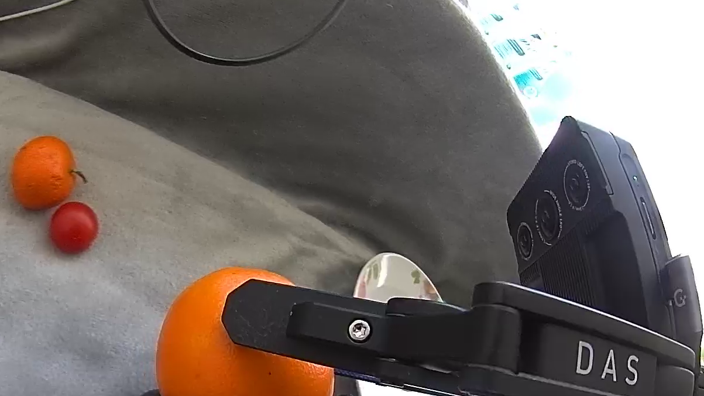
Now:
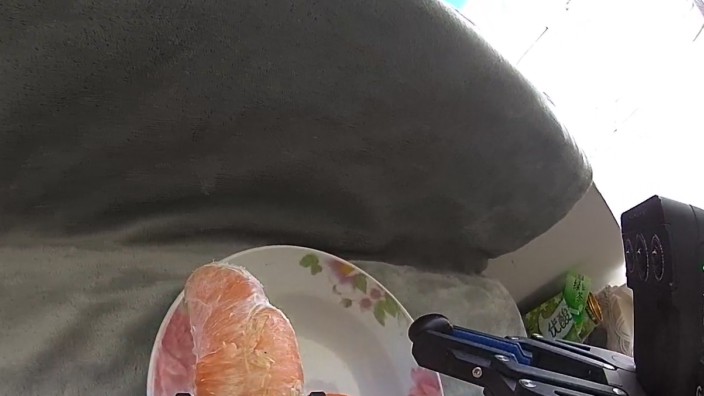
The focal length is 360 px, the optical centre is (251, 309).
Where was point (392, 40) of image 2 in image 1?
[515, 171]
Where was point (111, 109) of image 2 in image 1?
[364, 129]
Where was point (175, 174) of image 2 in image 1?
[362, 184]
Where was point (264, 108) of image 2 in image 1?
[435, 175]
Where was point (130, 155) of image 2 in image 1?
[349, 159]
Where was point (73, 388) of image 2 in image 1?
hidden
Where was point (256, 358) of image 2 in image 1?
hidden
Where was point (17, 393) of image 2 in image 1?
hidden
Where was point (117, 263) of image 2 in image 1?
[311, 224]
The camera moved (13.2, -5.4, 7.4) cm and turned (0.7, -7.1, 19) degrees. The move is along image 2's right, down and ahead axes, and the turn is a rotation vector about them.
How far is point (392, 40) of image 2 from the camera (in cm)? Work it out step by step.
In image 1: (515, 171)
Lens distortion: too large to triangulate
Estimated depth ≈ 13.2 cm
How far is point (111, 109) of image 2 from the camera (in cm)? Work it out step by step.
In image 1: (364, 129)
Lens distortion: too large to triangulate
Estimated depth ≈ 14.8 cm
